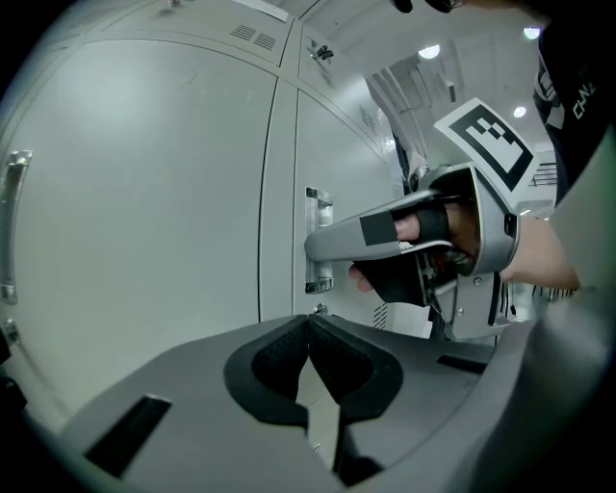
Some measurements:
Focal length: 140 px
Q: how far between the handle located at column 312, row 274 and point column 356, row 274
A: About 45 millimeters
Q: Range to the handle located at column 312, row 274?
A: About 143 millimeters
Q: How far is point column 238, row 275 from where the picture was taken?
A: About 98 millimeters
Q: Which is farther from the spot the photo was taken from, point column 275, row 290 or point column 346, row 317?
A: Point column 346, row 317
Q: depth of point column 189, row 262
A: About 77 millimeters
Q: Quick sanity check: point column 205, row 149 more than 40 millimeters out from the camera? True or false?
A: True
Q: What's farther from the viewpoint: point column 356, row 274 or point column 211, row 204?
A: Point column 356, row 274
